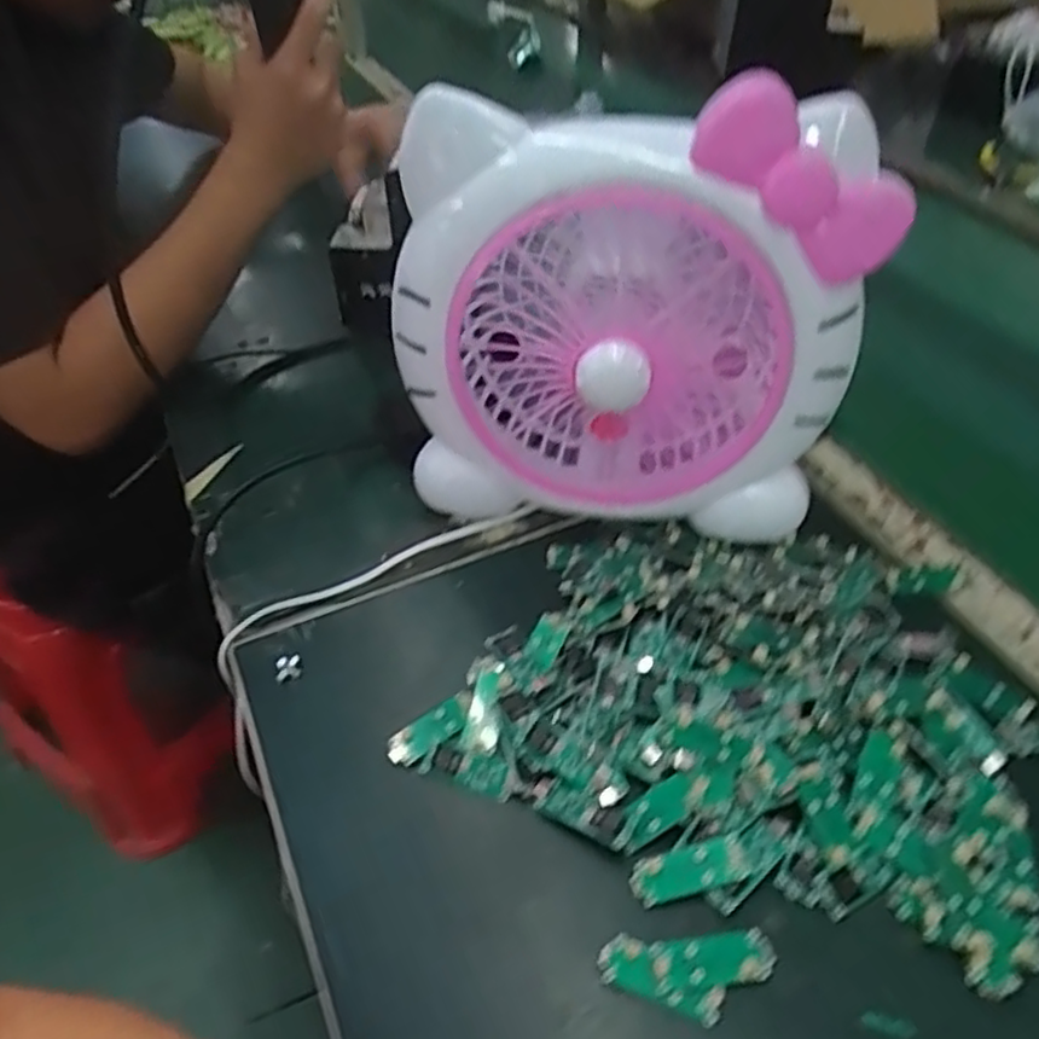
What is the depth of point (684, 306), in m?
0.430
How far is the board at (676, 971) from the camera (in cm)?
34.7
